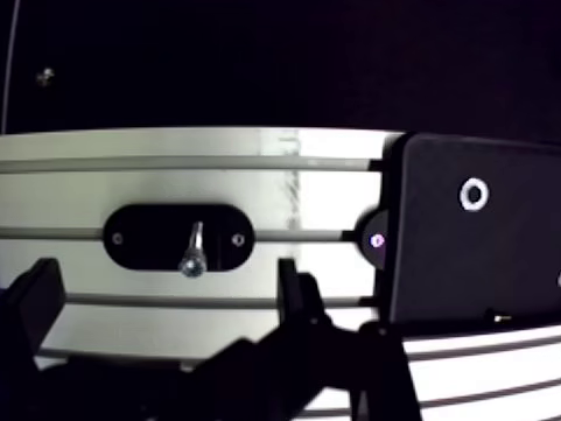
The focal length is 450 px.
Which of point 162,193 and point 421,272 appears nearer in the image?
point 162,193

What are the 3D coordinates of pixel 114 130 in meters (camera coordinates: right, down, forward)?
(-0.113, -0.056, 0.289)

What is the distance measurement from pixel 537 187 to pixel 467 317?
118 millimetres

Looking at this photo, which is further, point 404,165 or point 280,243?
point 280,243

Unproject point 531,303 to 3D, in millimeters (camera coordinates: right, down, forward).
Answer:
(215, 77, 332)

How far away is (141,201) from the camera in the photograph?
0.30m

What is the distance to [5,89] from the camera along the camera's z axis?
28.2 centimetres

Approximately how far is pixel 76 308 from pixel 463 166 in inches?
12.03

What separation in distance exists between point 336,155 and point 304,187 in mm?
30

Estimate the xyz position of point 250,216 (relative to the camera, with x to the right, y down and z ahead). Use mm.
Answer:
(-21, 4, 305)

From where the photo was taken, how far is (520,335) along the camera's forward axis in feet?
1.13

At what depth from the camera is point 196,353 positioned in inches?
12.54

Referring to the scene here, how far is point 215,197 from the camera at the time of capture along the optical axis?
301 mm

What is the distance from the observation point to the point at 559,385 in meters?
0.36

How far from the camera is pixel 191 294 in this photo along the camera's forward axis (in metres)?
0.31

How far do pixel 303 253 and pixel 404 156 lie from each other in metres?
0.10

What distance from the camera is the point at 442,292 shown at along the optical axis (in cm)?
32.2

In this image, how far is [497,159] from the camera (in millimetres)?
307

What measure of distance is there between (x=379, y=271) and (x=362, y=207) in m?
0.05

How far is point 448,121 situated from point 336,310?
0.16 metres
